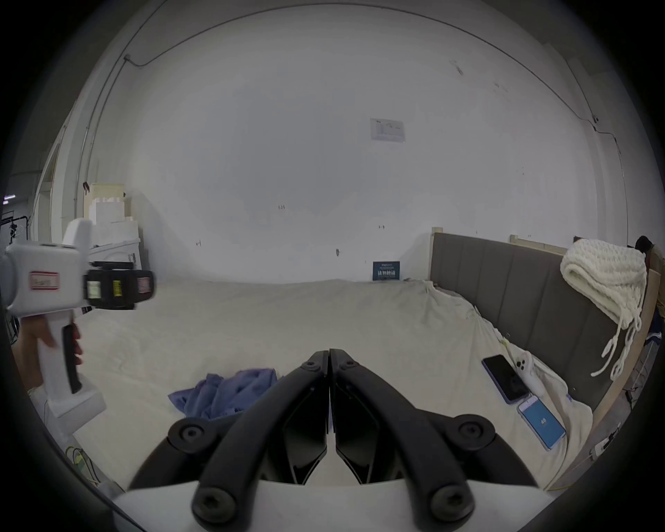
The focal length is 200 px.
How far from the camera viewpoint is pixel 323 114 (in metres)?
1.004

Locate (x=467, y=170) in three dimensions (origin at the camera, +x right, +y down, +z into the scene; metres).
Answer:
(0.942, -0.669, 1.065)

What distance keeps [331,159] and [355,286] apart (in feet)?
2.526

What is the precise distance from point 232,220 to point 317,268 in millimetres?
643

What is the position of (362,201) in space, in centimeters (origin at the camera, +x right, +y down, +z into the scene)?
(17.7, -38.9, 113.5)

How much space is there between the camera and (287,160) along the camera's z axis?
3.532 ft

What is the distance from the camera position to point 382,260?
1.210m

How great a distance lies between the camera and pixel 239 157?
1.062m

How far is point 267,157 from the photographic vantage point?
1.069 metres

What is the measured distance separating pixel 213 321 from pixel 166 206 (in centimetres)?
116.4

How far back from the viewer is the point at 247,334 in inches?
23.04

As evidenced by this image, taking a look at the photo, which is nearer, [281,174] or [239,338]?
[239,338]

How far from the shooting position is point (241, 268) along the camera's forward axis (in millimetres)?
1217

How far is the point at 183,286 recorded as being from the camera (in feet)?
3.332

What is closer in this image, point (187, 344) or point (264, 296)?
point (187, 344)

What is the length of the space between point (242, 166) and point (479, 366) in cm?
149.8

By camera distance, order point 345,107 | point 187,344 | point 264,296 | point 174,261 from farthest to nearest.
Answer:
point 174,261 > point 345,107 > point 264,296 > point 187,344

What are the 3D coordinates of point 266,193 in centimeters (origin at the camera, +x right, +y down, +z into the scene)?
(-41.1, -44.8, 112.0)

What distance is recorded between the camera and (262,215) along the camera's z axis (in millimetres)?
1149

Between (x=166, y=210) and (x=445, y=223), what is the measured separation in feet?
6.673

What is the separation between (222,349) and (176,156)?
1498 millimetres

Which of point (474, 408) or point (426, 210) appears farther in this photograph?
point (426, 210)

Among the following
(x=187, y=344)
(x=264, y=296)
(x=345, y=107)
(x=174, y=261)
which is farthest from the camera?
(x=174, y=261)
